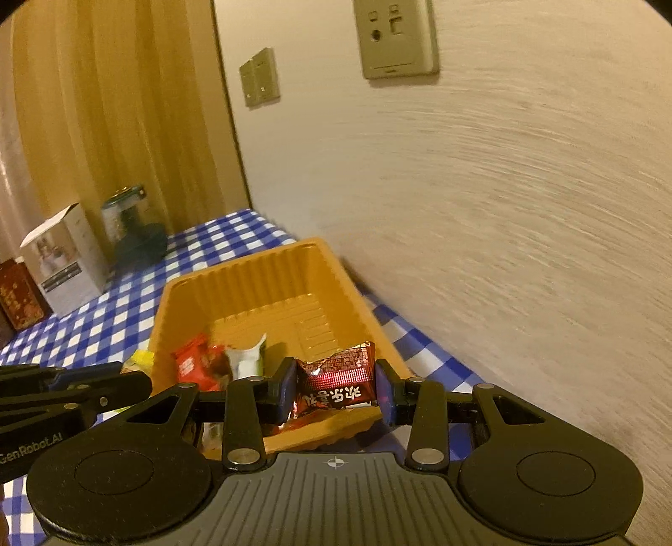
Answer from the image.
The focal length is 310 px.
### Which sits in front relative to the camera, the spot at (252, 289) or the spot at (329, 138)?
The spot at (329, 138).

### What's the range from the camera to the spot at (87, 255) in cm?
49.7 centimetres.

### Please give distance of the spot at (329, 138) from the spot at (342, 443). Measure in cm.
31.7 centimetres.

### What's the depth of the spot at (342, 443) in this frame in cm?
23.3 centimetres.

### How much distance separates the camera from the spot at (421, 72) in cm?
18.0 centimetres.

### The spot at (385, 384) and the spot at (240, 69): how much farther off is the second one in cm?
36.1 centimetres.

